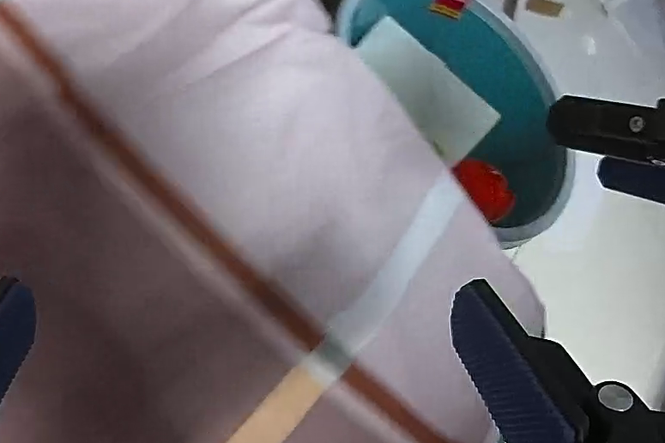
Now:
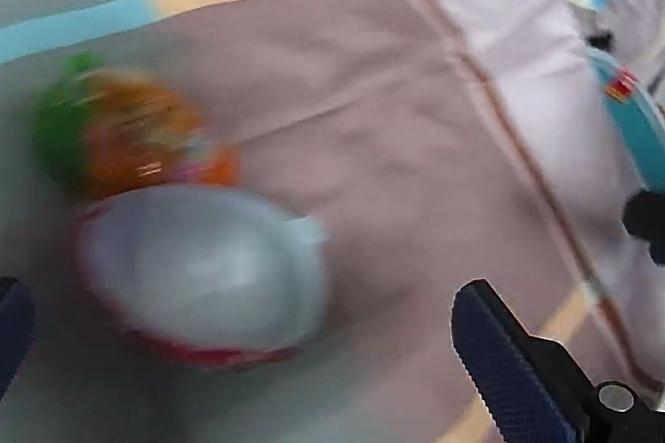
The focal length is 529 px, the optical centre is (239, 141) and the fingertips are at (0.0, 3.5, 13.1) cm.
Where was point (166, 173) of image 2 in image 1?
out of view
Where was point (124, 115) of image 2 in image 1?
out of view
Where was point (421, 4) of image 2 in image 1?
[11, 42]
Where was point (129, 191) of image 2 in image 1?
out of view
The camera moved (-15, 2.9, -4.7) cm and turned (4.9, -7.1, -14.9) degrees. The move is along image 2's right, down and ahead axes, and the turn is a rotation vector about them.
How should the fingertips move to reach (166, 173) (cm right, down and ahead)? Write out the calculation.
Match in image 1: out of view, so can't triangulate
Depth ~ 15.5 cm
Right of the camera = (x - centre x) * depth / focal length = (166 - 239) * 15.5 / 529 = -2.1 cm
Down from the camera = (y - centre y) * depth / focal length = (173 - 141) * 15.5 / 529 = 0.9 cm
Offset = (right, down, depth) - fingertips = (-2.1, 0.9, 15.5) - (0.0, 3.5, 13.1) = (-2.1, -2.6, 2.4) cm
Between the fingers? no
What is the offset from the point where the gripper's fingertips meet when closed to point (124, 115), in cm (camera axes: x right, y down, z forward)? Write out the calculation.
Match in image 1: out of view, so can't triangulate
Depth ~ 15.4 cm
Right of the camera = (x - centre x) * depth / focal length = (124 - 239) * 15.4 / 529 = -3.3 cm
Down from the camera = (y - centre y) * depth / focal length = (115 - 141) * 15.4 / 529 = -0.8 cm
Offset = (right, down, depth) - fingertips = (-3.3, -0.8, 15.4) - (0.0, 3.5, 13.1) = (-3.3, -4.3, 2.3) cm
Between the fingers? no
